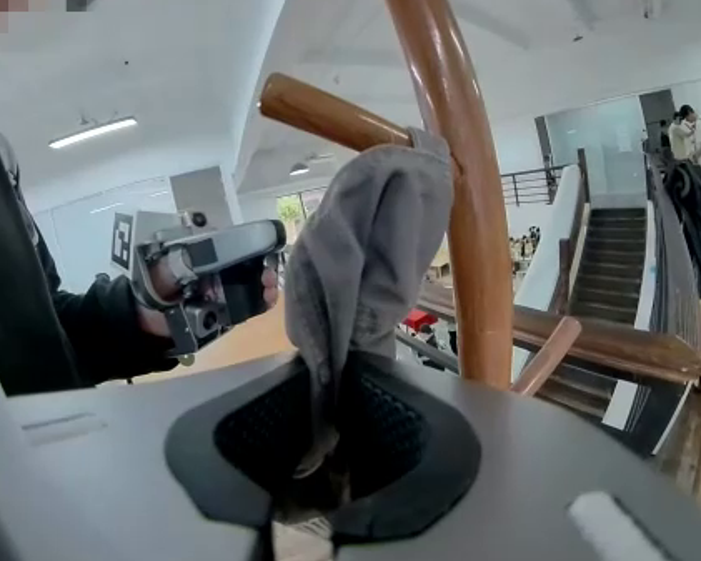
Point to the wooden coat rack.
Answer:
[462,173]

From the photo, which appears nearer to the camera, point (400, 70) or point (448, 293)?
point (448, 293)

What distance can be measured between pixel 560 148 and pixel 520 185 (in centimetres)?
138.8

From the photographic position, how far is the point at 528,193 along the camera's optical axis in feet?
16.792

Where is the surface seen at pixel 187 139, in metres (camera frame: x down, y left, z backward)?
(-2.201, 2.650, -3.155)

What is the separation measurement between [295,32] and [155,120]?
148.40 inches

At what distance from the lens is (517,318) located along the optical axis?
0.485 m

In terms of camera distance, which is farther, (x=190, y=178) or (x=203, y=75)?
(x=190, y=178)

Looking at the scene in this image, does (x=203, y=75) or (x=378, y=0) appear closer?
(x=378, y=0)

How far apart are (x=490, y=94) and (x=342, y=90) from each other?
342.8 centimetres

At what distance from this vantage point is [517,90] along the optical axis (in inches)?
154.51

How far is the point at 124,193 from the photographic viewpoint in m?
2.953

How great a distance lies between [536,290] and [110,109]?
6.663 meters

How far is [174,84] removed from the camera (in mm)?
2364

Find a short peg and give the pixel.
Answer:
(328,114)

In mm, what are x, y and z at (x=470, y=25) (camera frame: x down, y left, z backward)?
(-3522, -1848, -2313)

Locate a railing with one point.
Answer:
(628, 347)

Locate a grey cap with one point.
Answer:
(362, 247)

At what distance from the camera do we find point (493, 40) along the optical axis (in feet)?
8.647

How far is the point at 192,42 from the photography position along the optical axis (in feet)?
5.880

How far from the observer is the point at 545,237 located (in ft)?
9.715
